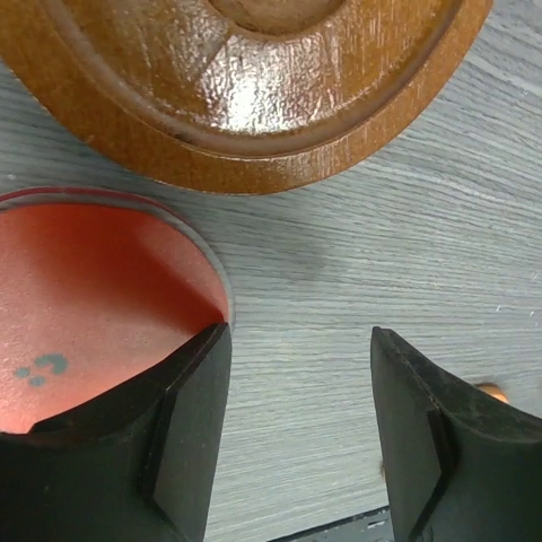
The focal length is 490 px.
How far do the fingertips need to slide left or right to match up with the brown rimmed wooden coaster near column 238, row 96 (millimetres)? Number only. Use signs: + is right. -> -11
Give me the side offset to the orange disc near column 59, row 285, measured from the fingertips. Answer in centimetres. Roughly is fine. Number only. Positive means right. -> -6
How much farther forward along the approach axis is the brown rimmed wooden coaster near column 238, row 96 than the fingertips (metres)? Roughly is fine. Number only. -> 0.01
